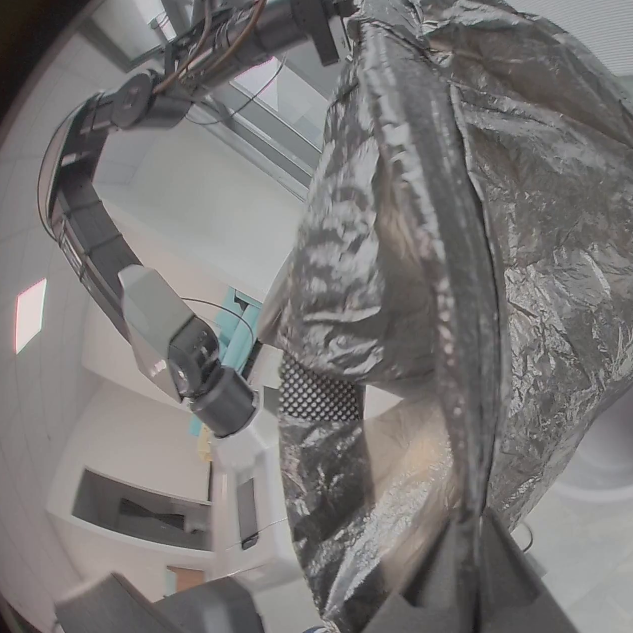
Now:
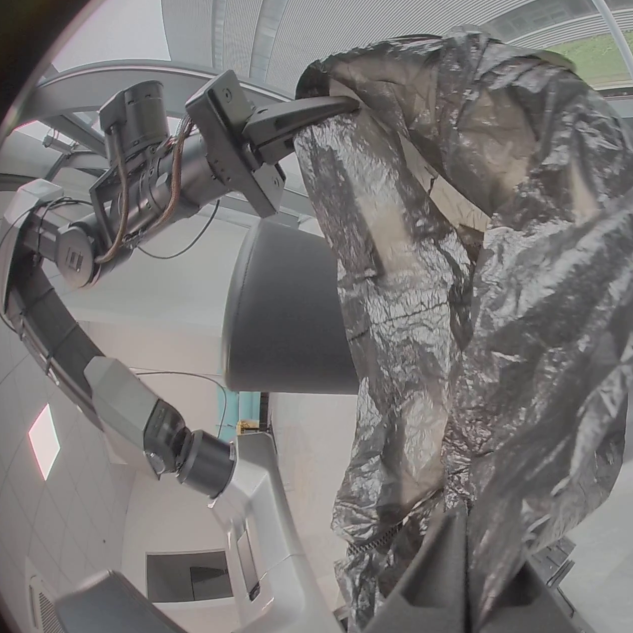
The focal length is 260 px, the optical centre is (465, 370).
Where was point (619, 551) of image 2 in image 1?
[583, 586]
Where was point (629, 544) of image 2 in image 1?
[594, 580]
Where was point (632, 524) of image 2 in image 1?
[600, 563]
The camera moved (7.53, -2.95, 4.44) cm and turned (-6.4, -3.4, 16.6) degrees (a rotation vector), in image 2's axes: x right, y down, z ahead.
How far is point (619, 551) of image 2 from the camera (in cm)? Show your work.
Match in image 1: (583, 586)
Lens distortion: too large to triangulate
Depth ≈ 32.8 cm
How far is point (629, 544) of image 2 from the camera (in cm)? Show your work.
Match in image 1: (594, 580)
Lens distortion: too large to triangulate
Depth ≈ 32.1 cm
